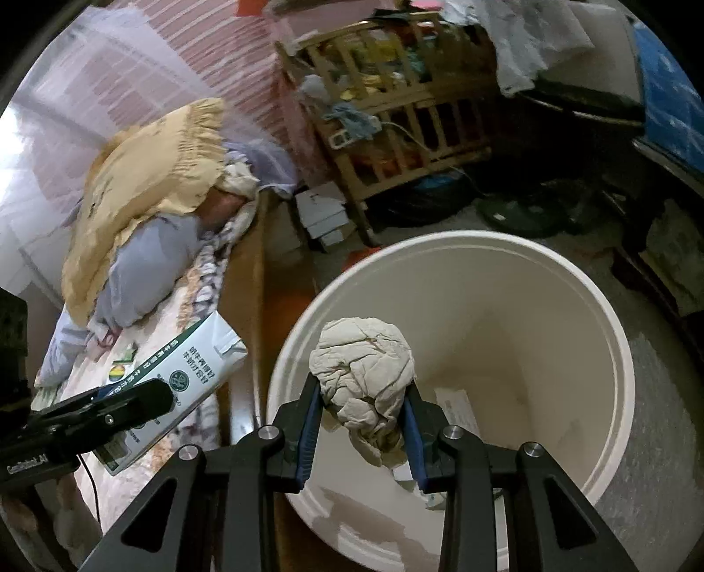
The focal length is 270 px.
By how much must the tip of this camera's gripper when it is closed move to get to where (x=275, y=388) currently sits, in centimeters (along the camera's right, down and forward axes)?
(-6.4, 2.4, 7.3)

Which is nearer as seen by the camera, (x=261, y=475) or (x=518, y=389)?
(x=261, y=475)

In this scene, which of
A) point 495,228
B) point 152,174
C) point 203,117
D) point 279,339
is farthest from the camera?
point 495,228

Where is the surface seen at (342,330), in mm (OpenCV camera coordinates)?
(-6, 8, 120)

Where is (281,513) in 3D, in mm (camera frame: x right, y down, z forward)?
(-49, 135, 140)

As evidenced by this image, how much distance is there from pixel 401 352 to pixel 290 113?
4.840ft

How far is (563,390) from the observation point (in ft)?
0.652

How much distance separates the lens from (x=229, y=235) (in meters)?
0.419

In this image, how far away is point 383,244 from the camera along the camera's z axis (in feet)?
3.323

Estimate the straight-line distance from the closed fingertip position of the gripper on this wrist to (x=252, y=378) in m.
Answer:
0.133

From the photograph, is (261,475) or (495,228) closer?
(261,475)

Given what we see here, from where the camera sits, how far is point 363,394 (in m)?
0.098

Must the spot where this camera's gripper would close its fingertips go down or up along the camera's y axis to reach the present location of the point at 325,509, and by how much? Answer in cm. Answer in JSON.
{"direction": "down", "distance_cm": 8.7}

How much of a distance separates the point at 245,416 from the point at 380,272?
0.579 ft

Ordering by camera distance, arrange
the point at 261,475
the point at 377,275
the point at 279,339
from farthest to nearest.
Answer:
the point at 279,339 > the point at 377,275 > the point at 261,475

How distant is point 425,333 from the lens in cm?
31.5

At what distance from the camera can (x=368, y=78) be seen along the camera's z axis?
24.63 inches

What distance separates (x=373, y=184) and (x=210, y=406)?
902 millimetres

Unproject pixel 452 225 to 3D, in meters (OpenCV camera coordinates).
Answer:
(0.379, -0.337, 0.968)

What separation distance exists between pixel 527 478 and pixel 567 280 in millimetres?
179

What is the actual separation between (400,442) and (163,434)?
0.121m

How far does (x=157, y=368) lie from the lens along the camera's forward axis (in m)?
0.116

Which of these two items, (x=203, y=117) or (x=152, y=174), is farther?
(x=203, y=117)

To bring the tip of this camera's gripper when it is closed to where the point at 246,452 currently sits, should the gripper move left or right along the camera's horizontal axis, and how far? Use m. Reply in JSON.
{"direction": "left", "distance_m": 0.033}

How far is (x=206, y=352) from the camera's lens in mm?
136

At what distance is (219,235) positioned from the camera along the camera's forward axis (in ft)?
1.397

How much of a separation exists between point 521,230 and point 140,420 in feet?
3.313
